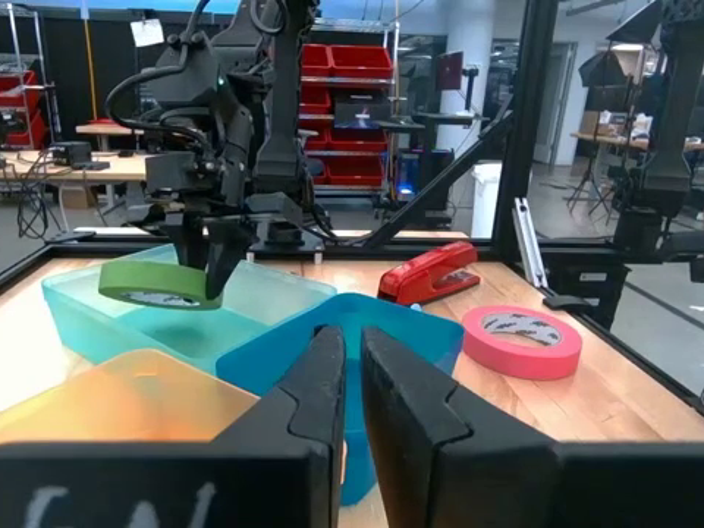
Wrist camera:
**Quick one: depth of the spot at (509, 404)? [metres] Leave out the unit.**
0.423

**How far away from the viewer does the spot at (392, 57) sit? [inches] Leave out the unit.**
150.8

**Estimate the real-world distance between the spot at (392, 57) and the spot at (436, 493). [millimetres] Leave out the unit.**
4134

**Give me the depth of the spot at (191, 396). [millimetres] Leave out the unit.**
301

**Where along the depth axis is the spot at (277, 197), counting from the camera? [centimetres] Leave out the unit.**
45.5

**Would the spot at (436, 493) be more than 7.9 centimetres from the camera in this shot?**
No.

